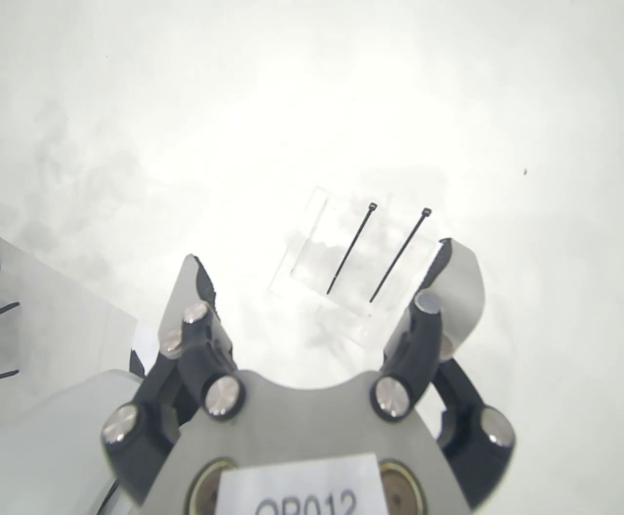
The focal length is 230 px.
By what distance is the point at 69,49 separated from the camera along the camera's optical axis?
242 mm

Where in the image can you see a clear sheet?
(312, 234)

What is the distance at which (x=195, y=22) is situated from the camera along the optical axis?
205 mm

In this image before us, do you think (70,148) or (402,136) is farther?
(70,148)

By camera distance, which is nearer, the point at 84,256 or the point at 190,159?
the point at 190,159

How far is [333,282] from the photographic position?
0.672 feet

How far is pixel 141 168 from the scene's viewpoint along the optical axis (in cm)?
24.2

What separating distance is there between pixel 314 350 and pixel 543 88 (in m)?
0.27

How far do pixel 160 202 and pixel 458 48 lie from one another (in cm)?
30.4

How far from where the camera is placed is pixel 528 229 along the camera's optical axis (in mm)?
164

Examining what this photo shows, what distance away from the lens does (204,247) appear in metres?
0.23

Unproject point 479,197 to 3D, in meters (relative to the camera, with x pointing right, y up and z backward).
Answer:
(0.126, 0.037, -0.169)

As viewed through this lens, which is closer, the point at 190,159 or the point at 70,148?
the point at 190,159

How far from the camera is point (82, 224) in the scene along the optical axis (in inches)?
10.83

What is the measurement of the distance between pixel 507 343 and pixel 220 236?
0.27 meters

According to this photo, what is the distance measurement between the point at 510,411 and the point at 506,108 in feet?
0.78

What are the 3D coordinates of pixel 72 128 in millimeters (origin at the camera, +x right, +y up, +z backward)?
(-292, 140, -258)

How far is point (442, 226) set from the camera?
178 mm
